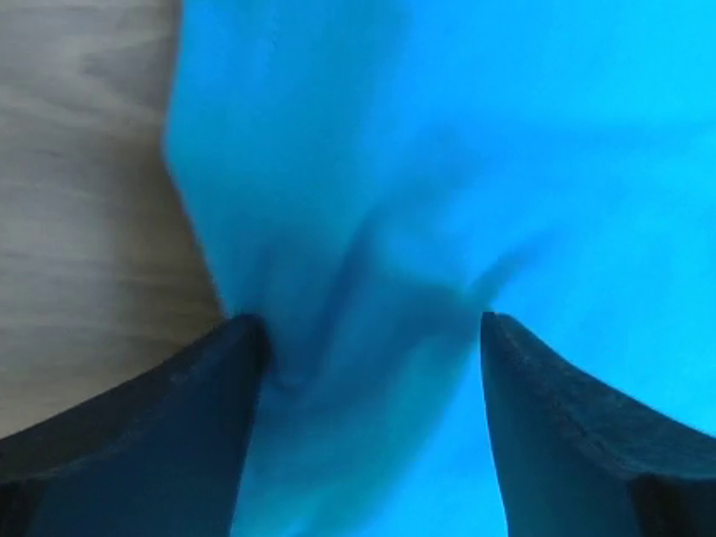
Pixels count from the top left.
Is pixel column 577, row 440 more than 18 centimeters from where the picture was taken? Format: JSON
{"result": false}
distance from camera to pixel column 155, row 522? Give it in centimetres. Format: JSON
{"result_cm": 9.0}
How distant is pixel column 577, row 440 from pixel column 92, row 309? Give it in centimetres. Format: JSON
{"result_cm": 10.9}
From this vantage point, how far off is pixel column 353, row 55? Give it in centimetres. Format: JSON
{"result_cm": 13.4}
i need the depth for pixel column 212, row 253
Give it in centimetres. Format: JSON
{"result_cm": 14.3}
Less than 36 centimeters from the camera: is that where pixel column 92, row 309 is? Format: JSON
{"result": true}
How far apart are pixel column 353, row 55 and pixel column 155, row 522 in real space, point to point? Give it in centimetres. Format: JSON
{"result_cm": 9.2}
